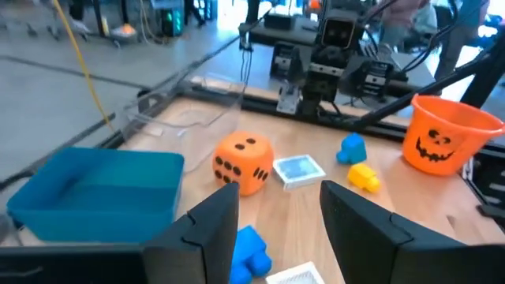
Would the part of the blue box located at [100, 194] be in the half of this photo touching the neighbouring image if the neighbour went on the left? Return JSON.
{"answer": "yes"}
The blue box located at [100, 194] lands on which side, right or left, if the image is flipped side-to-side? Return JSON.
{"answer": "right"}
